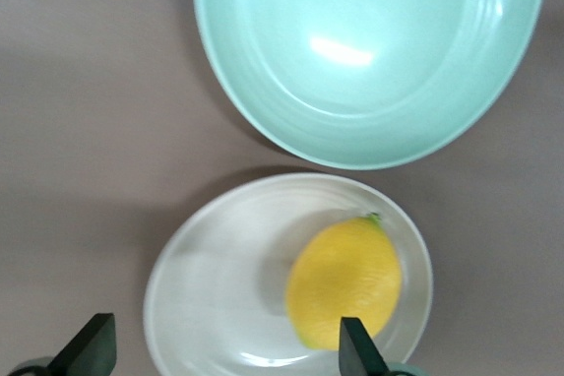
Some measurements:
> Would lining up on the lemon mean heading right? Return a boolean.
True
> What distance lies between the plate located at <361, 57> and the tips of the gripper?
Around 18.0 centimetres.
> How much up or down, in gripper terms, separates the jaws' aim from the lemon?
1.0 centimetres up.
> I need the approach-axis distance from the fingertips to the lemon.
Around 5.4 centimetres.
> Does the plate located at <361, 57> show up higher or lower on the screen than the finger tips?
Higher.
